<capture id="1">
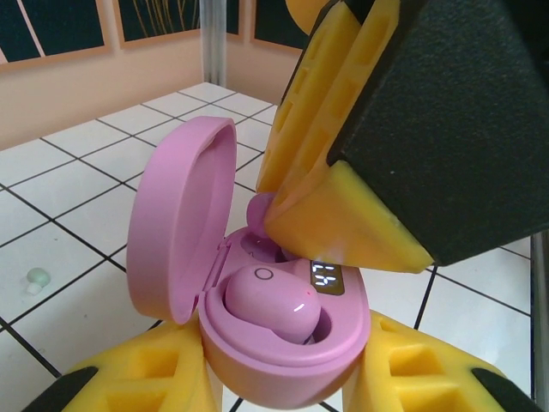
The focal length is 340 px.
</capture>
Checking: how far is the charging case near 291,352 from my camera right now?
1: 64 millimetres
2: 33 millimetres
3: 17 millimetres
1
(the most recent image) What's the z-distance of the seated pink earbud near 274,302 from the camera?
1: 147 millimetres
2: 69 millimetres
2
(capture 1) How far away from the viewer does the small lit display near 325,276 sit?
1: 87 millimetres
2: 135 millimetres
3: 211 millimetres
1
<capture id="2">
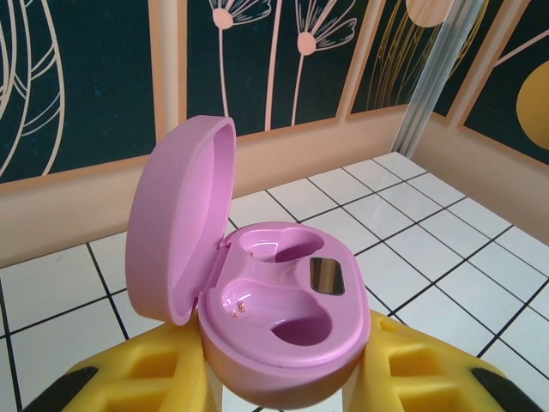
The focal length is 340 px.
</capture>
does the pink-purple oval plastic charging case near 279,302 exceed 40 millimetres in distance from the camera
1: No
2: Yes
2
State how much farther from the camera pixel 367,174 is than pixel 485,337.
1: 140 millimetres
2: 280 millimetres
2
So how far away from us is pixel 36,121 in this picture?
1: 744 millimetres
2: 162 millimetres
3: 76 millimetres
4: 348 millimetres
4
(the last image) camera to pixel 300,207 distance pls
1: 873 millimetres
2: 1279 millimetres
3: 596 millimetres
3
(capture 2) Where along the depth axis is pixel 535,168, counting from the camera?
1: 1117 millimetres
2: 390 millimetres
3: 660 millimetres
3
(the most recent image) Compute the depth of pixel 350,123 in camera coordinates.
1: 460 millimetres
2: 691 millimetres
2
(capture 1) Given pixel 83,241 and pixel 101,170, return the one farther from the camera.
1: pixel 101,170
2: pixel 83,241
1
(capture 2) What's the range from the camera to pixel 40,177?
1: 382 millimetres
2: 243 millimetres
1
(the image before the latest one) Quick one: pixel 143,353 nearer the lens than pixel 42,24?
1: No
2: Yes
2
